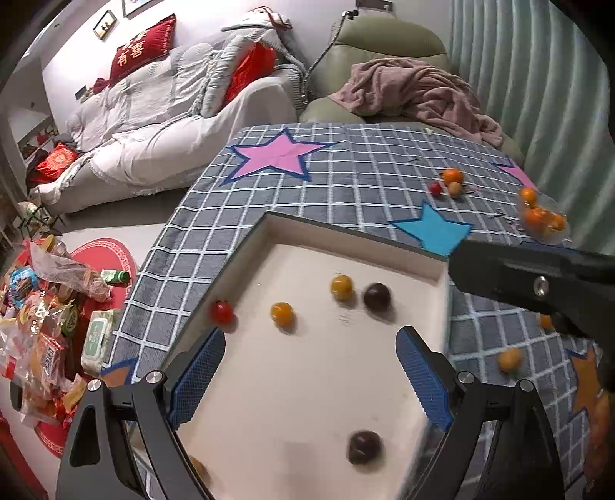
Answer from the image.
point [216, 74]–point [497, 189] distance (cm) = 116.0
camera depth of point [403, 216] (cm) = 30.0
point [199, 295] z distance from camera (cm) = 24.0
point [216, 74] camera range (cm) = 77.1
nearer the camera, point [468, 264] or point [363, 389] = point [468, 264]
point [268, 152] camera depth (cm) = 43.4
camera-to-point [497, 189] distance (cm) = 34.8
